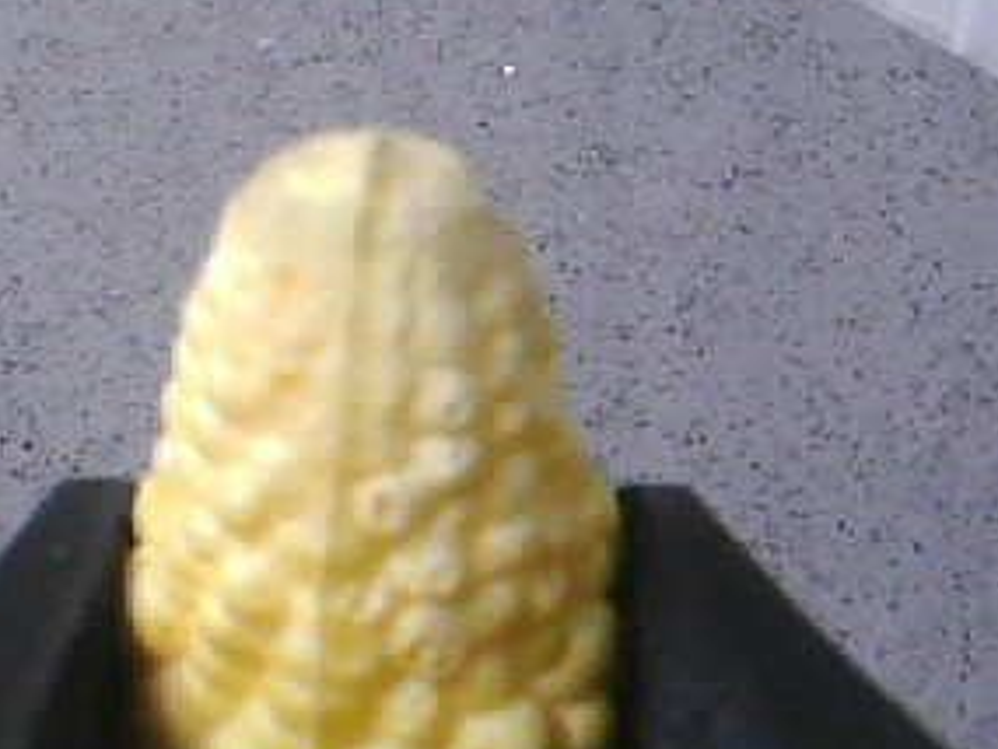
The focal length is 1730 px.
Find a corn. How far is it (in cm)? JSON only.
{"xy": [369, 575], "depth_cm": 9.7}
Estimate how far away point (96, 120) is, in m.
0.53
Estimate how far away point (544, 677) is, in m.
0.10
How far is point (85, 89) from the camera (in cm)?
53.7
